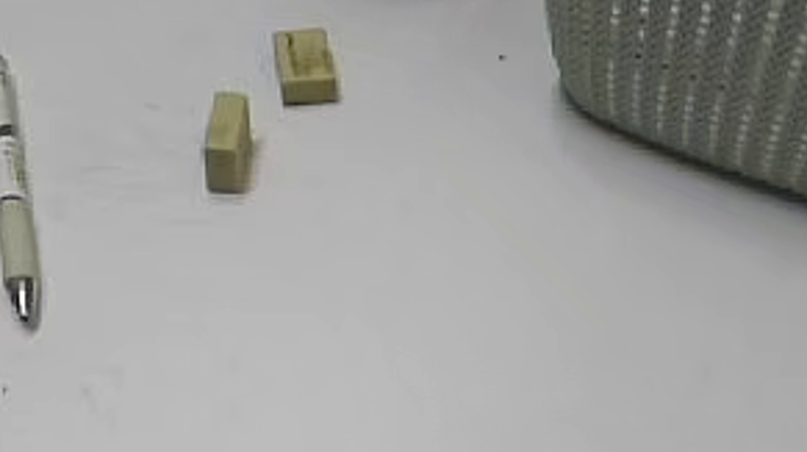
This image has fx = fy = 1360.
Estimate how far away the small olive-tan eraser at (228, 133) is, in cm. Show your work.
Physical size ≈ 3.6 cm
Edge pixels: (228, 92), (228, 192)
Size in the image = 192 - 92 = 100 px
Distance = focal length × physical size / size in the image = 1360 × 3.6 / 100 = 49.0 cm
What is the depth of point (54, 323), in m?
0.45
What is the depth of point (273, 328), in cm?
45.0
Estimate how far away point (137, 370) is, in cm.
43.6
